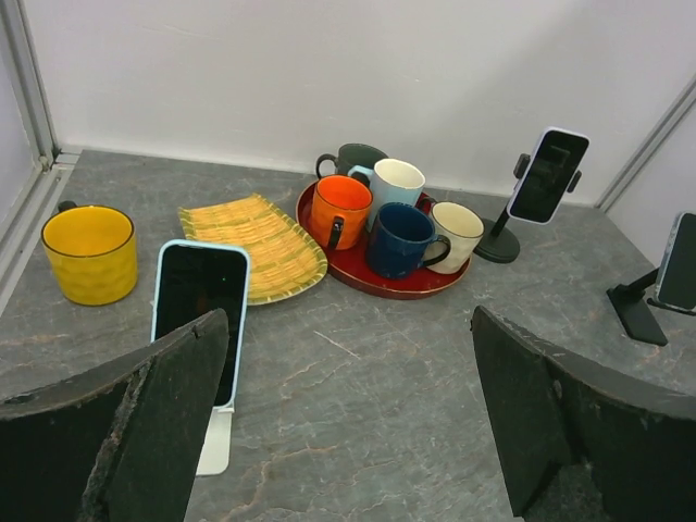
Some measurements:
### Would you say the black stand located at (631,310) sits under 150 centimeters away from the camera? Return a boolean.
True

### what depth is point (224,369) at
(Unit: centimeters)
Approximately 37.6 centimeters.

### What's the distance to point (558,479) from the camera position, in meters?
Approximately 0.085 meters.

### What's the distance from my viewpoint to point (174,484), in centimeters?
Approximately 10.6 centimeters.

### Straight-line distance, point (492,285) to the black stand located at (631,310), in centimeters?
Approximately 26.6 centimeters.

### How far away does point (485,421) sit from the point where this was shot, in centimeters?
Approximately 51.6 centimeters.

